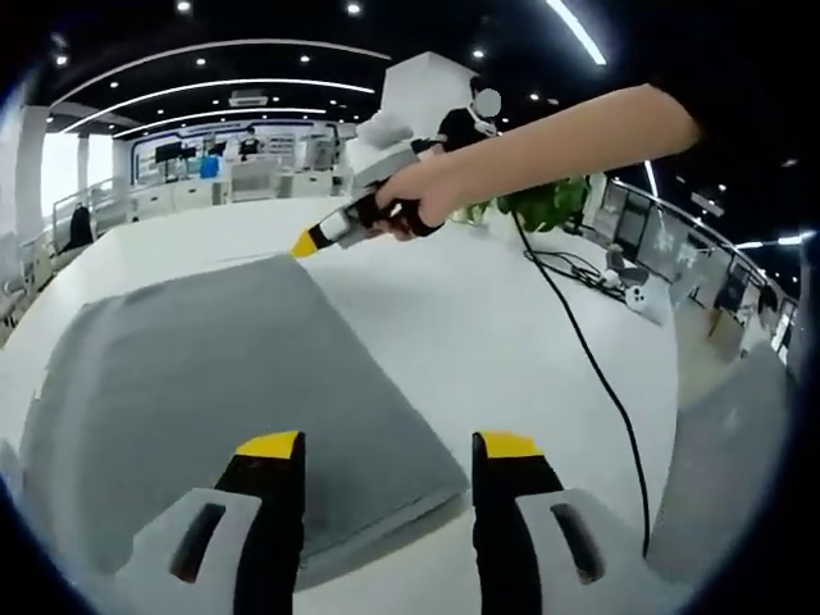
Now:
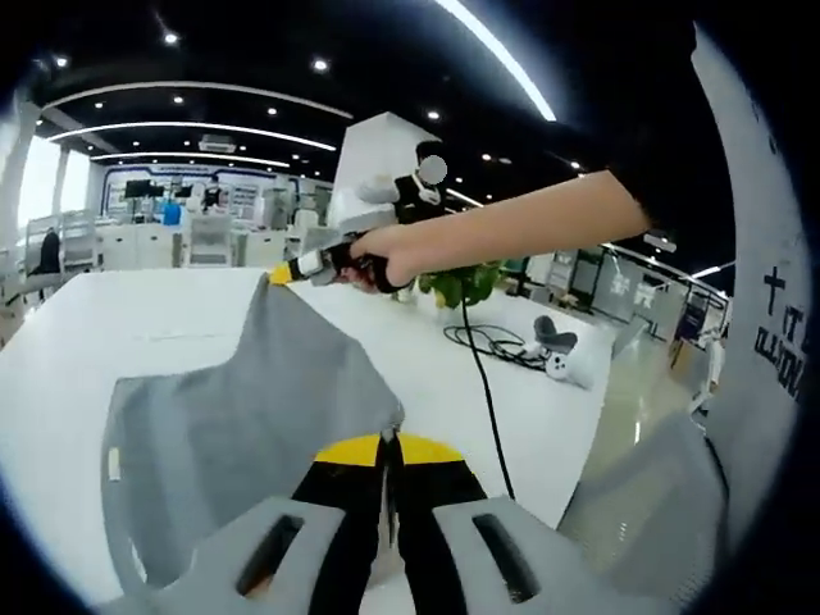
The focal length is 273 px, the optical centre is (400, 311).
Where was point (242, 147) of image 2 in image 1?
[275, 99]
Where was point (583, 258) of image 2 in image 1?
[630, 208]
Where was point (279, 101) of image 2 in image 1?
[311, 49]
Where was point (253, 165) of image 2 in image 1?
[288, 115]
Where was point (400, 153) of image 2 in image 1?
[444, 93]
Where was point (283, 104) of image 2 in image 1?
[316, 51]
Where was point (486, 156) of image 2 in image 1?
[534, 96]
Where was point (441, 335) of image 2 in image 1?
[521, 257]
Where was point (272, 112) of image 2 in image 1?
[304, 59]
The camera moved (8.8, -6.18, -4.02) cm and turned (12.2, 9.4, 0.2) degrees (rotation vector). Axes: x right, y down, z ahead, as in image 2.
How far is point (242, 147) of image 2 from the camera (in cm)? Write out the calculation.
In image 1: (275, 99)
Lens distortion: too large to triangulate
Estimated depth ≈ 442.5 cm
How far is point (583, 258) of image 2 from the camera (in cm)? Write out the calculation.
In image 1: (630, 208)
Lens distortion: too large to triangulate
Estimated depth ≈ 526.2 cm
